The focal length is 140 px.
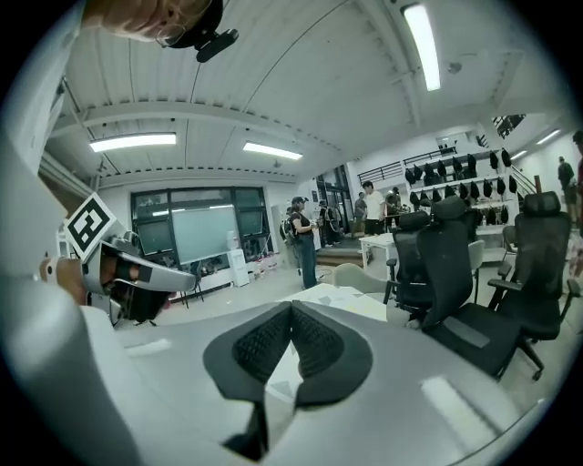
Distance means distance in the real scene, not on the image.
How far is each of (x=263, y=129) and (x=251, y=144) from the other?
0.297 m

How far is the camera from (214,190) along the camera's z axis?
3.348 m

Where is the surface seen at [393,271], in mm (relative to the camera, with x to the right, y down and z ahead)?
(908, 339, 1029)

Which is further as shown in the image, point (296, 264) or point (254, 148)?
point (296, 264)

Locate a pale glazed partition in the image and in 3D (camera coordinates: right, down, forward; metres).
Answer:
(199, 227), at (-2.264, -0.155, 3.068)

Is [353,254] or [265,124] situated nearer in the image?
[265,124]

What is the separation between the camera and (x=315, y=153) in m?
3.136

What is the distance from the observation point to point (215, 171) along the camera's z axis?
2.993 meters

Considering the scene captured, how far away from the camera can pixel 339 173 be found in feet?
19.190

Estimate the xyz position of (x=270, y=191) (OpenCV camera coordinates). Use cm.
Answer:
(-64.3, -128.3, 410.6)

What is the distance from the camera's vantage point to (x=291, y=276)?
123.67 inches

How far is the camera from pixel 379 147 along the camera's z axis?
2593 mm

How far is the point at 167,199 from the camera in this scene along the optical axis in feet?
8.436

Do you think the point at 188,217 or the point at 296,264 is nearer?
the point at 188,217

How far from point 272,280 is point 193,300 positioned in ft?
5.860

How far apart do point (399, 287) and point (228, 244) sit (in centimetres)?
315.9

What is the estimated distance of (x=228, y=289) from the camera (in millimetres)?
2828

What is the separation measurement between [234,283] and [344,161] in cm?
419.5
